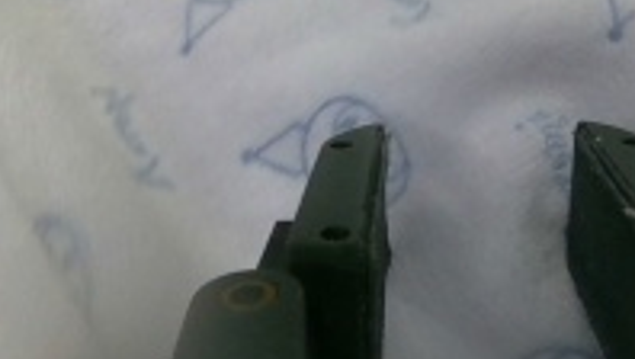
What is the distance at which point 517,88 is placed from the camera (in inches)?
4.55

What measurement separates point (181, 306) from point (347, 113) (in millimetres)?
42

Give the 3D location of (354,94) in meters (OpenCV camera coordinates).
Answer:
(0.007, -0.015, 0.123)

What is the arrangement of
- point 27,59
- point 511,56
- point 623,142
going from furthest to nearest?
point 27,59, point 511,56, point 623,142

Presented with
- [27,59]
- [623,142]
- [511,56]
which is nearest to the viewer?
[623,142]

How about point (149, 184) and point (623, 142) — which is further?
point (149, 184)

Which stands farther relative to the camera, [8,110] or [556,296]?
[8,110]

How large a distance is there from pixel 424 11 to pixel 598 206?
2.27 inches

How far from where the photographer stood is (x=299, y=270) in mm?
78

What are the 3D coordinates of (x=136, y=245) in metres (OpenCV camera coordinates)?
(-0.030, 0.011, 0.124)

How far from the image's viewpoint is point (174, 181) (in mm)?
131

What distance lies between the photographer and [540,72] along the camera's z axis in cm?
11.5

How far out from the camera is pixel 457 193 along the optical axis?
0.360 feet

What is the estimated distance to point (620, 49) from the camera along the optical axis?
108 millimetres

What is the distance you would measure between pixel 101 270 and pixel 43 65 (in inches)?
1.97

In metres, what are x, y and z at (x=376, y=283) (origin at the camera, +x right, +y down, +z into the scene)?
(0.007, 0.012, 0.081)

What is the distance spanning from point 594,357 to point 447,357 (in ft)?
0.070

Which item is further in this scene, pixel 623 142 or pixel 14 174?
pixel 14 174

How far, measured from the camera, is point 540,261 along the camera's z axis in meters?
0.099

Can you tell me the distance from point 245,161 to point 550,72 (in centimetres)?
5.6

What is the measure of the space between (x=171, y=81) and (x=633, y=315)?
0.098m

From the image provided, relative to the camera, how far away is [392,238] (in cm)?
11.2

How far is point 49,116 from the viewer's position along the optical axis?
0.458 feet
